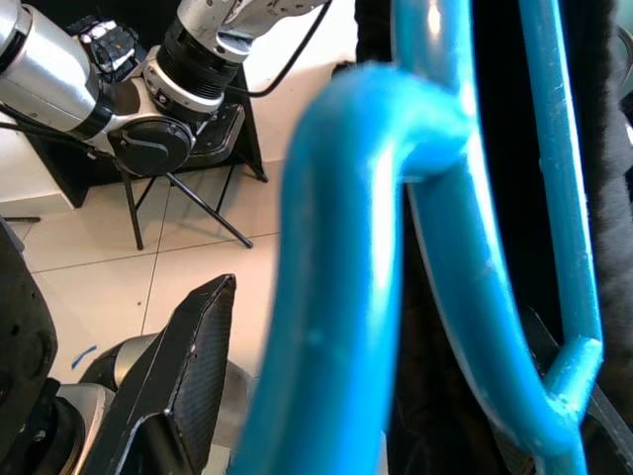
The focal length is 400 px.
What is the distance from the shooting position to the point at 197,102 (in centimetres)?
33.1

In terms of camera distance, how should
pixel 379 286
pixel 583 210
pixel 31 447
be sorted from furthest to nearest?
pixel 31 447, pixel 583 210, pixel 379 286

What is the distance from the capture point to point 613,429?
0.205 feet

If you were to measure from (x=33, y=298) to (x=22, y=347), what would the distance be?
0.032 meters

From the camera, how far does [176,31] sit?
304 millimetres

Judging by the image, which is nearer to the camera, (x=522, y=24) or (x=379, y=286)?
(x=379, y=286)

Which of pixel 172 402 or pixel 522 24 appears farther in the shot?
pixel 522 24

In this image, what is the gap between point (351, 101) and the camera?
0.196 ft

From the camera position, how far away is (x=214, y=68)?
0.316m

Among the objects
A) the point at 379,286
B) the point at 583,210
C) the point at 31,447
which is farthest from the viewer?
the point at 31,447

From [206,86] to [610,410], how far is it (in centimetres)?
33.1

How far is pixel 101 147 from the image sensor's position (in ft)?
1.086

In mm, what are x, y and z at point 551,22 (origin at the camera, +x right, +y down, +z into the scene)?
(55, -48, 91)

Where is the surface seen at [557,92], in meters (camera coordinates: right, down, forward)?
(0.057, -0.032, 0.091)

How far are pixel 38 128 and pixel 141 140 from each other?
80mm

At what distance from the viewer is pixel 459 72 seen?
61mm

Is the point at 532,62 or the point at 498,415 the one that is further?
the point at 532,62

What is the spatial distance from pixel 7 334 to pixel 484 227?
0.290 meters

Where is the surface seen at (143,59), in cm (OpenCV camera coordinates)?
(-14.6, -14.8, 33.9)

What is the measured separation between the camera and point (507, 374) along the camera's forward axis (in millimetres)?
60

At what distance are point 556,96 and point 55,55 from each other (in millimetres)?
308

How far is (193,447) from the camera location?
0.072 metres
